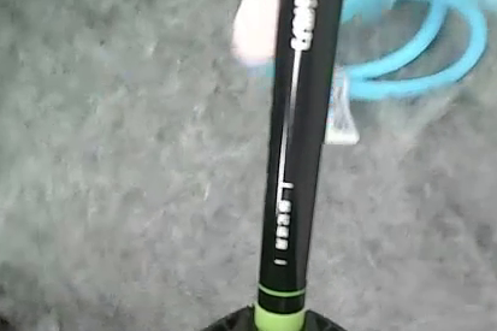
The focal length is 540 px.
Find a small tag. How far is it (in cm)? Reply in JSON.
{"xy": [341, 125], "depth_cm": 19.7}
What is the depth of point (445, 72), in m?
0.19
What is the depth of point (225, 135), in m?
0.20
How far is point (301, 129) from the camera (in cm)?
9.6
